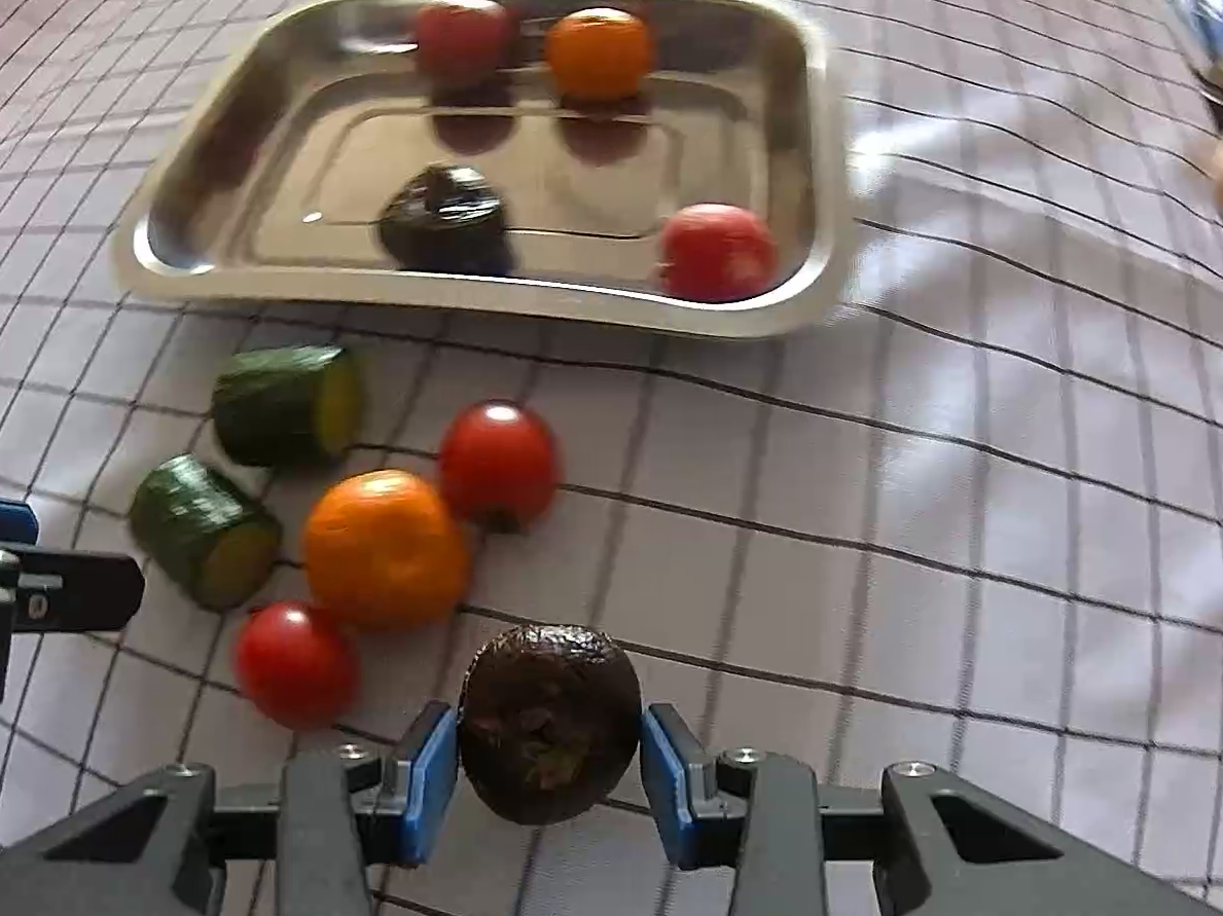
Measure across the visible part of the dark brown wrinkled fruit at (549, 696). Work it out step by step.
Physical size ≈ 4.0 cm
Edge pixels: (545, 826), (552, 624)
Size in the image = √((552 − 545)² + (826 − 624)²) = 202 px
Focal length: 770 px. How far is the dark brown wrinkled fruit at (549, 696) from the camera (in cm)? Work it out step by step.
Distance = focal length × physical size / size in the image = 770 × 4.0 / 202 = 15.2 cm
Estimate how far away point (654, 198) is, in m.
0.26
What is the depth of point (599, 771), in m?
0.14
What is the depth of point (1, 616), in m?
0.10
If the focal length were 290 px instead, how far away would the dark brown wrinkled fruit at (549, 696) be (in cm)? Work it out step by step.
Distance = focal length × physical size / size in the image = 290 × 4.0 / 202 = 5.7 cm
